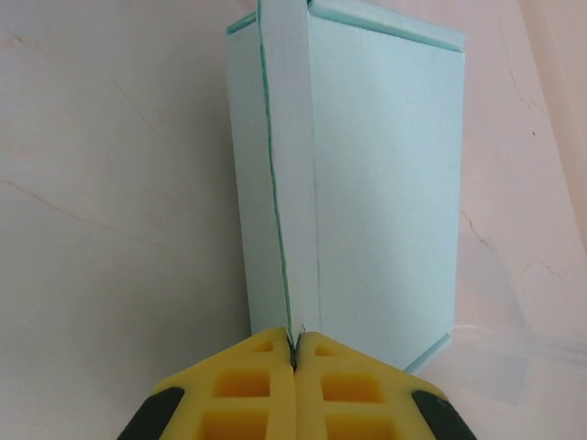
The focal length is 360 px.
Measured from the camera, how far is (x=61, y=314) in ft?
0.39

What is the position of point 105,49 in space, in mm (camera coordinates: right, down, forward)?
(-66, -61, 127)

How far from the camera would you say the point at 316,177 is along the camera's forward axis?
11.0 cm

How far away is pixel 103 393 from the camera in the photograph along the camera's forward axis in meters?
0.12

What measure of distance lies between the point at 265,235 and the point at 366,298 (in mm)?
49

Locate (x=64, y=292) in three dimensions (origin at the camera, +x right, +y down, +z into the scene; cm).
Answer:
(-7.5, 2.4, 11.9)

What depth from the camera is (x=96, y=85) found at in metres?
0.12

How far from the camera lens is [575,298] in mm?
469

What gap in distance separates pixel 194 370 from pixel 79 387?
7.9 centimetres

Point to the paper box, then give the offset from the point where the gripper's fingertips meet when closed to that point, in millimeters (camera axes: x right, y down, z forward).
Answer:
(367,175), offset (25, -49, 32)

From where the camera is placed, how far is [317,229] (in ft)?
0.37

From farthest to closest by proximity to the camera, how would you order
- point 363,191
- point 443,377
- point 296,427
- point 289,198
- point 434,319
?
point 443,377 → point 434,319 → point 363,191 → point 289,198 → point 296,427

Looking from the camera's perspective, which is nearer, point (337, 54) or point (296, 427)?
point (296, 427)

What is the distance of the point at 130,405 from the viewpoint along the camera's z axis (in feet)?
0.43

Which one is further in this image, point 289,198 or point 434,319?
point 434,319

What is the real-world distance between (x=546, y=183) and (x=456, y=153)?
1.040ft

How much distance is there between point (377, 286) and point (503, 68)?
12.17 inches

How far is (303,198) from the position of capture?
0.11m
